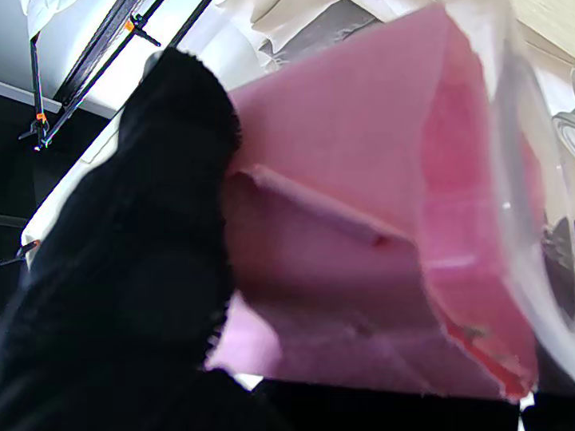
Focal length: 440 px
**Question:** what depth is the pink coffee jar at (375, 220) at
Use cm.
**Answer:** 6.7 cm

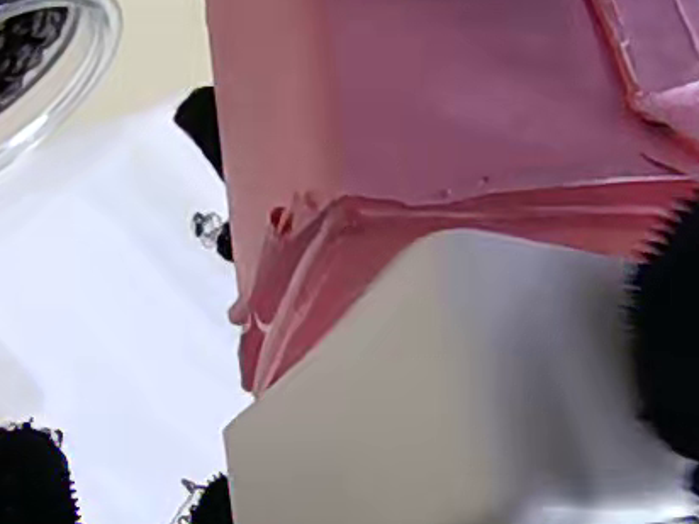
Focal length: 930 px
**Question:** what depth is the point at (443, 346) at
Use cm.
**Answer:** 8.6 cm

